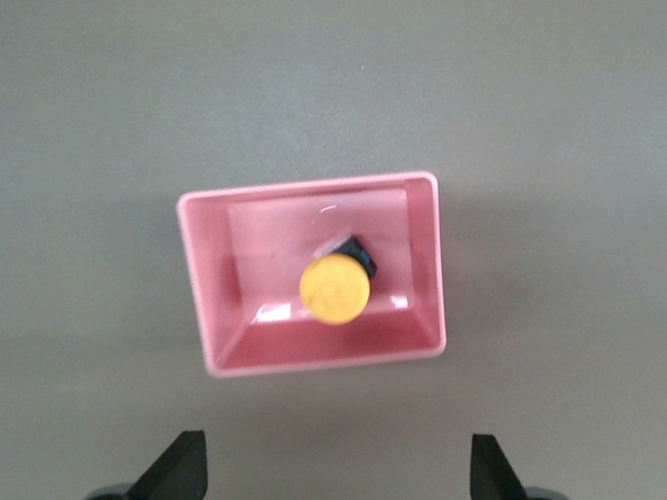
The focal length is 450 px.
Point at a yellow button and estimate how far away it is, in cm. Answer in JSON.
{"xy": [334, 290], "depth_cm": 25.0}
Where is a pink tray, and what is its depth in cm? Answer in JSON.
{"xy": [265, 332], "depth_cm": 32.3}
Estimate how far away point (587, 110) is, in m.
0.32
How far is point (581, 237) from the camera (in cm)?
33.6
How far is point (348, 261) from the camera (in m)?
0.25
